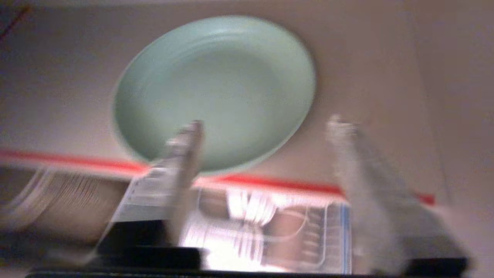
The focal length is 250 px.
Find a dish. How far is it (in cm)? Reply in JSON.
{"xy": [216, 88], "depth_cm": 28.5}
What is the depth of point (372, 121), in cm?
23.4
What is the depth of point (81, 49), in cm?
35.9
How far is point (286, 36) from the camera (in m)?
0.28
